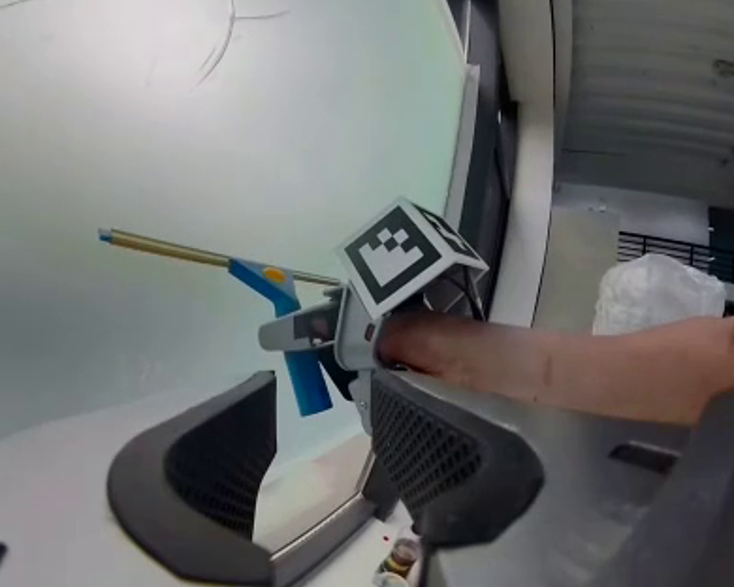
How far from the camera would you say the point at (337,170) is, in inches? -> about 15.8 inches
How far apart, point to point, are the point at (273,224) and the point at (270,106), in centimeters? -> about 14.4 centimeters
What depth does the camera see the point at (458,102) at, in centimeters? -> about 83.2 centimeters
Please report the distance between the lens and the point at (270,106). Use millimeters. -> about 267 millimeters
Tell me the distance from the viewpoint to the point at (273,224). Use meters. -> about 0.328 meters
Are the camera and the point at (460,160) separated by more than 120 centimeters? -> no
